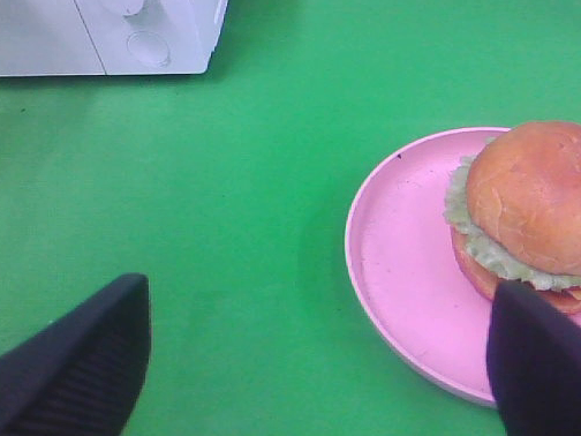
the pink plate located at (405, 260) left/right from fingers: right: 5.9 cm
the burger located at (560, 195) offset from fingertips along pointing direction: 16.8 cm
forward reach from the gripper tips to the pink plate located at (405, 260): 23.6 cm
